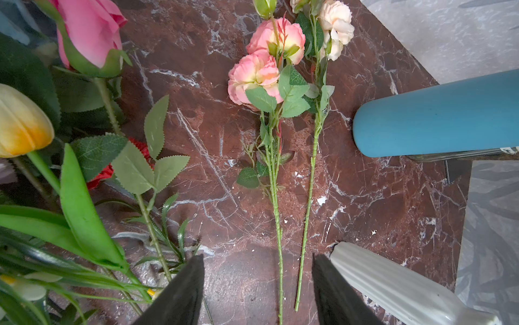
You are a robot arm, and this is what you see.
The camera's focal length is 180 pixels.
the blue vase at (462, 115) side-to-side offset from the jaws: right by 24.1 cm
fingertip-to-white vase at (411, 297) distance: 24.0 cm
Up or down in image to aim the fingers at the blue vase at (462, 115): up
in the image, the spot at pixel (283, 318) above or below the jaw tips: below
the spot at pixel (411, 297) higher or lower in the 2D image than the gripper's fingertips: lower
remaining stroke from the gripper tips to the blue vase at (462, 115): 15.1 cm
